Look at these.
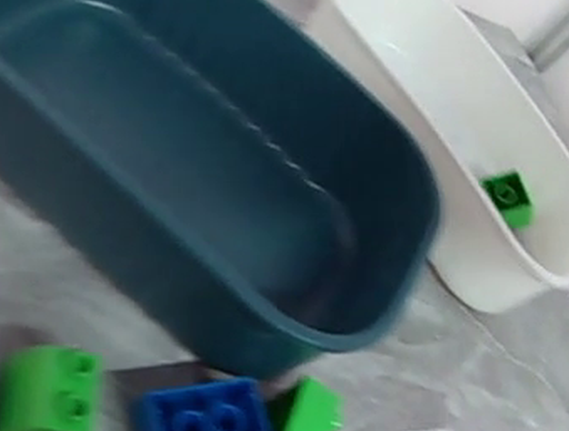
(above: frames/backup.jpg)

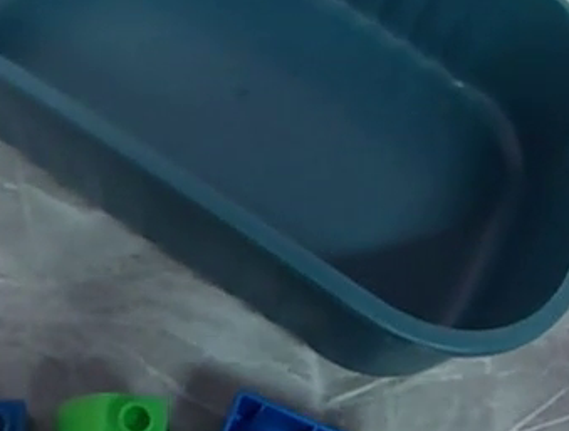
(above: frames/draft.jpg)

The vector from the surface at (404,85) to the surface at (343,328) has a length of 0.133 m.
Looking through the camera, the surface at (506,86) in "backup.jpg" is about 0.505 m away.
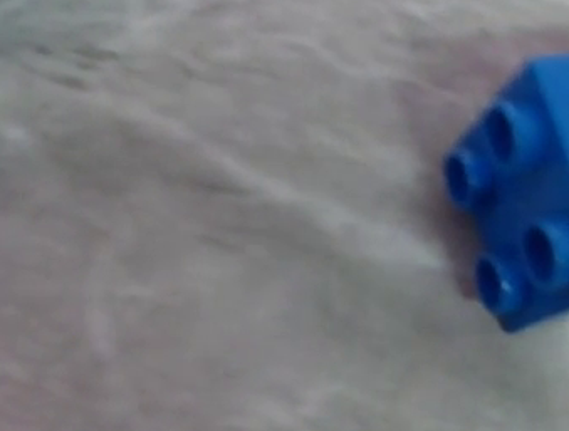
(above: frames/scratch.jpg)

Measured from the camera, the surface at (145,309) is 0.100 m away.
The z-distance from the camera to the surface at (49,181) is 0.103 m.
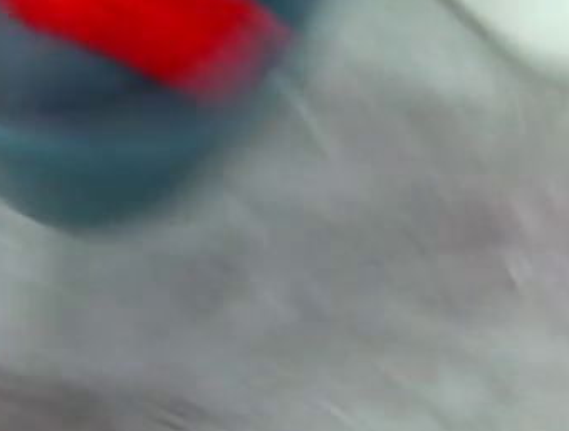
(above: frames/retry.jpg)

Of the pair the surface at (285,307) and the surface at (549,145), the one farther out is the surface at (549,145).
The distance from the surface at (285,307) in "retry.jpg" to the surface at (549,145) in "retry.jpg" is 0.122 m.
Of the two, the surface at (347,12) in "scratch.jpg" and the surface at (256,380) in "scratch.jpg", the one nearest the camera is the surface at (256,380) in "scratch.jpg".
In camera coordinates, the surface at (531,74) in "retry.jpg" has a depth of 0.265 m.
